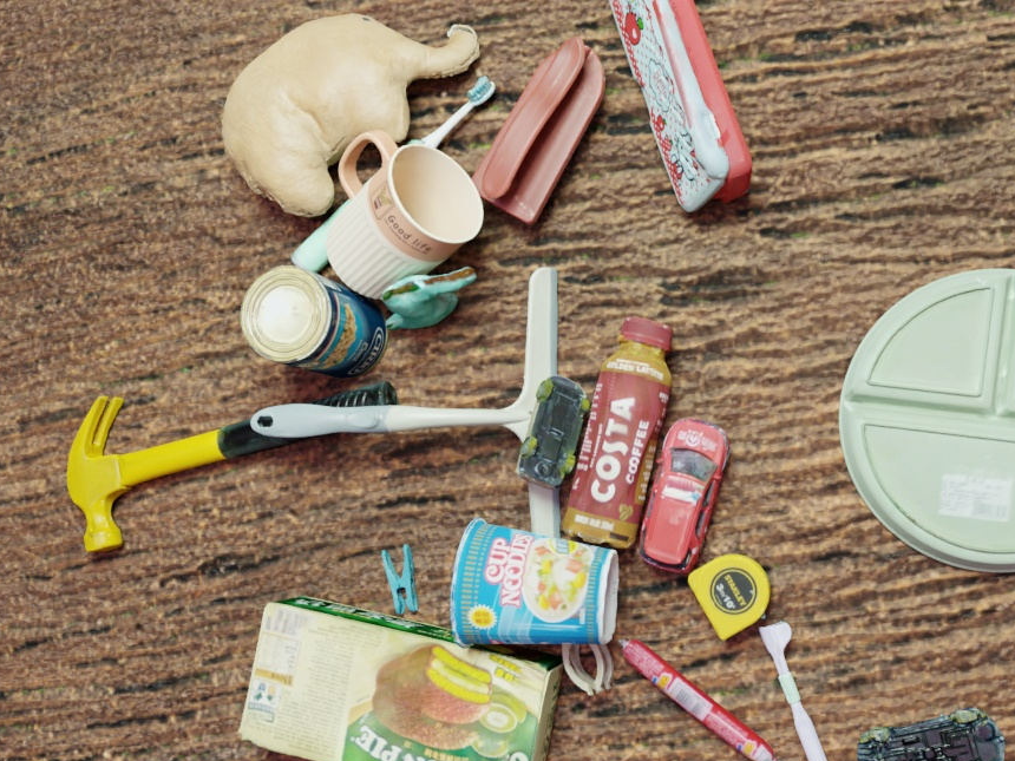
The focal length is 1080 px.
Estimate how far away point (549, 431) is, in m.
0.83
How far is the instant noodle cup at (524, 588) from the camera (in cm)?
80.7
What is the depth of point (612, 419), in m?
0.81
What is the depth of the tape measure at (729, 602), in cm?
83.0
